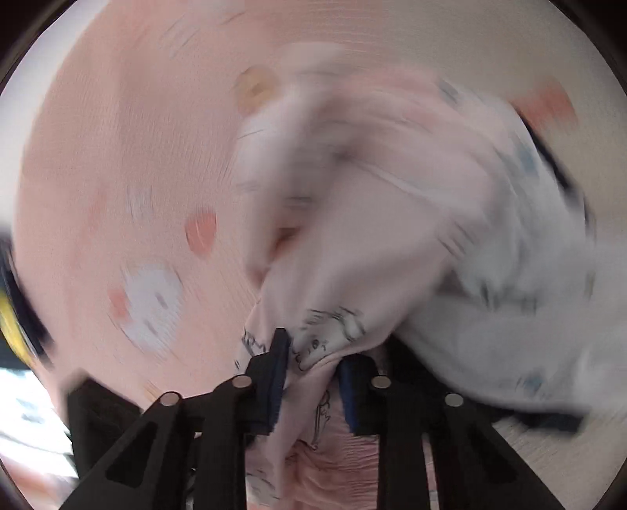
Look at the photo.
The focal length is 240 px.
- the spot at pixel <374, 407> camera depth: 7.2 cm
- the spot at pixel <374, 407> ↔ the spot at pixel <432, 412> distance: 2.1 cm
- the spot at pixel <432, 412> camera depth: 6.2 cm
